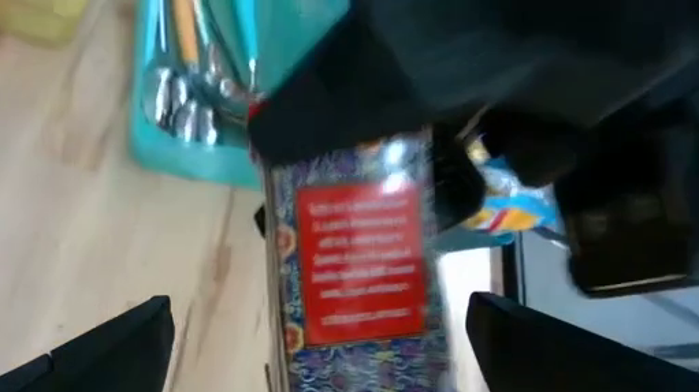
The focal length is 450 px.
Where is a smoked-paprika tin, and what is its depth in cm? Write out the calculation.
Pixel: (357, 370)
Endpoints: (269, 291), (437, 274)
Span in pixels = sqrt((437 - 269)^2 + (291 - 274)^2) = 169 px
Physical span: about 4.1 cm
Distance = focal length * physical span / span in pixels = 450 * 4.1 / 169 = 10.9 cm
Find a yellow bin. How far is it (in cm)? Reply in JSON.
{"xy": [41, 21], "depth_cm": 29.5}
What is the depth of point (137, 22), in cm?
36.2
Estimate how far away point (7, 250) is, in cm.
27.3
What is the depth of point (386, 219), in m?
0.110
